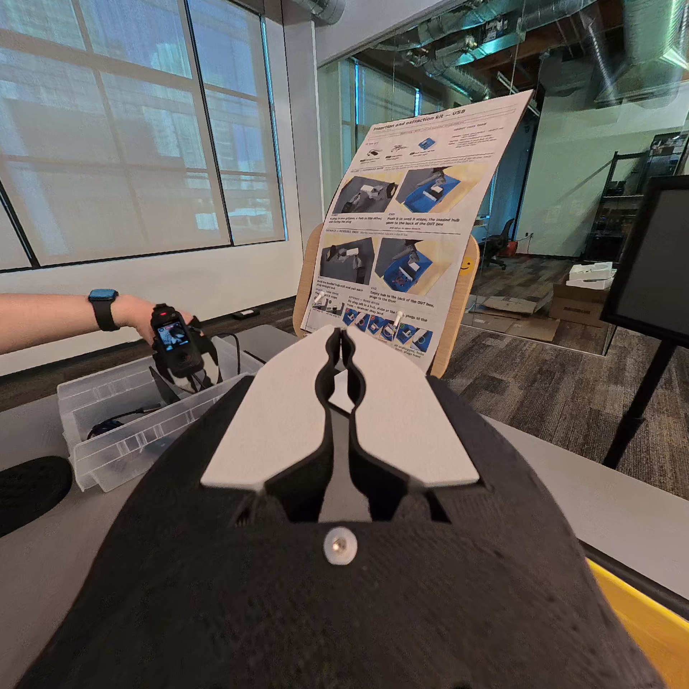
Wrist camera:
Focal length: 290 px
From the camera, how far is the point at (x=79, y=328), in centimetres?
44.8 cm
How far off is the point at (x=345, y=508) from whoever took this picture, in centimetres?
39.0 cm
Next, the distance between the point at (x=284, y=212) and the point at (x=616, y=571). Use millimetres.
3748 mm
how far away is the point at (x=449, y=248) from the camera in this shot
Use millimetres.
398 mm
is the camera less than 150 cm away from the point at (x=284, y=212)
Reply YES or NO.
NO
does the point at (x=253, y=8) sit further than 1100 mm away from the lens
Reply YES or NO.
YES
